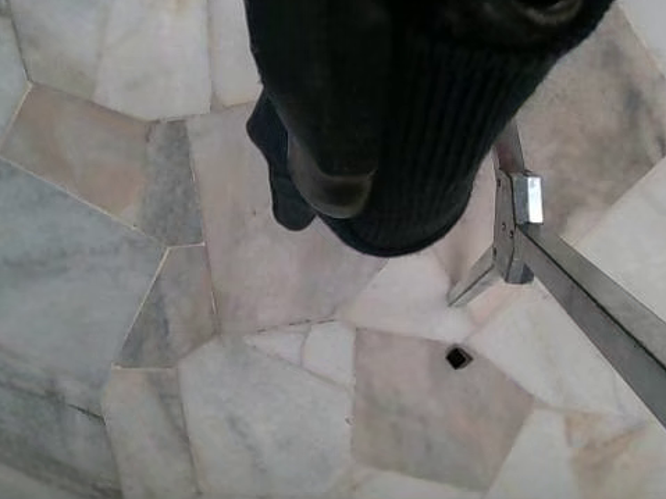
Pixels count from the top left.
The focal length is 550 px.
the marble floor at pixel (120, 371) distance from viewpoint (inches): 32.8
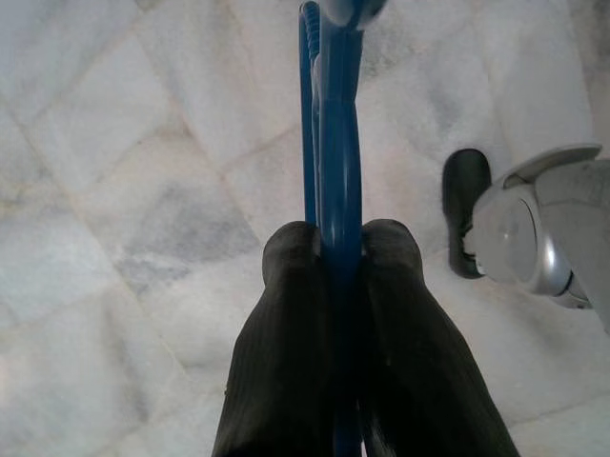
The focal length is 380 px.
the marble floor at pixel (114, 190) distance from viewpoint (inches): 26.0
